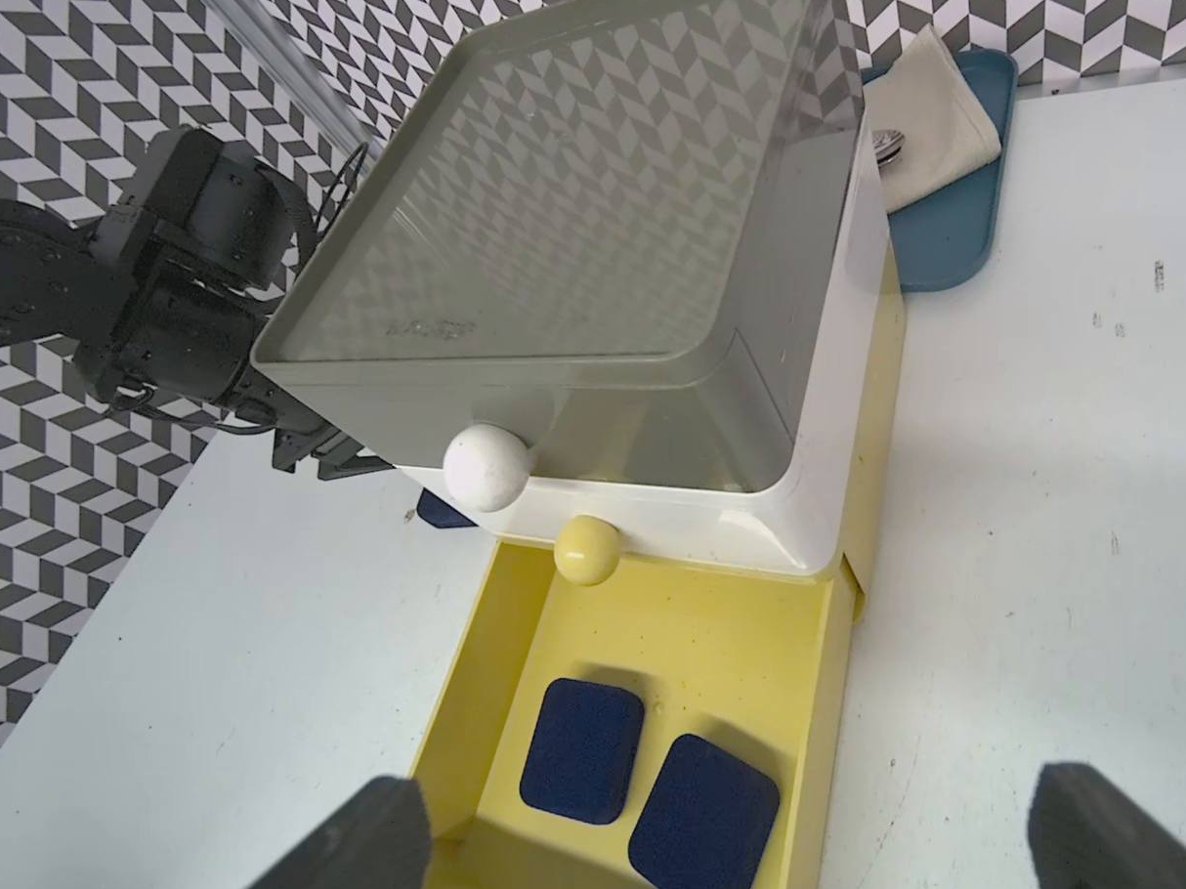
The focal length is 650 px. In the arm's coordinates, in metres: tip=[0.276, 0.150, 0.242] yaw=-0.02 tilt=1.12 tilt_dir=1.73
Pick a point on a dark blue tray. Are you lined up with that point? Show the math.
Dark blue tray: at (946, 227)
Where the gripper would land if it went straight down: (888, 881)
Offset right in the picture ≈ 0.096 m
Offset up in the picture ≈ 0.331 m
Picture right, in the arm's axes = (cos(yaw), sin(yaw)) = (cos(-0.02), sin(-0.02)) = (1.000, -0.020)
Picture up, in the arm's axes = (-sin(yaw), cos(yaw)) = (0.020, 1.000)
Move = offset right × picture right + offset up × picture up = 0.096 × (1.000, -0.020) + 0.331 × (0.020, 1.000) = (0.103, 0.329) m
Goal = tip + move = (0.276, 0.150) + (0.103, 0.329) = (0.379, 0.479) m
Length of the move = √(0.103² + 0.329²) = 0.345 m
Lined up (within 0.02 m)? 0.345 ≥ 0.02, so no
